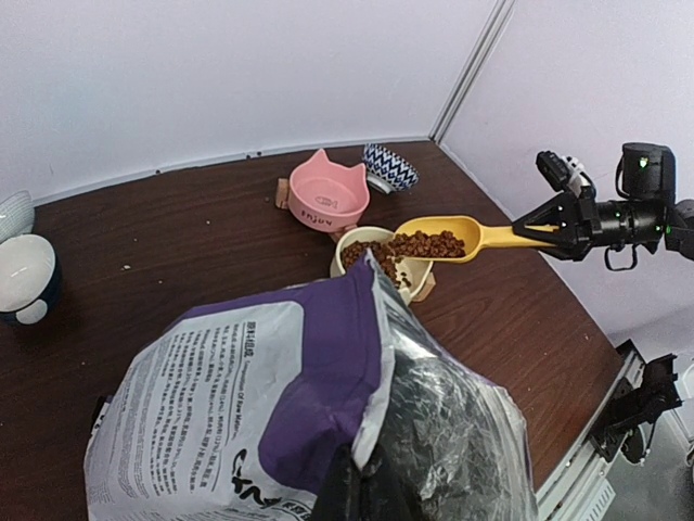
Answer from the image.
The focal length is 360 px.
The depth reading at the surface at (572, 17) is 54.1 centimeters.
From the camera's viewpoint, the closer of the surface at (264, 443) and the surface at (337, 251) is the surface at (264, 443).
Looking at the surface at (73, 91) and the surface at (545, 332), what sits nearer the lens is the surface at (73, 91).
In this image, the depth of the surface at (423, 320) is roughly 51.3 centimeters.
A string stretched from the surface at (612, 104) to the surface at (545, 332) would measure 47.3 centimeters.
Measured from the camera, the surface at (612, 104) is 55.1 centimeters away.
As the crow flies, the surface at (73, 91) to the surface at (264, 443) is 54.1 centimeters.
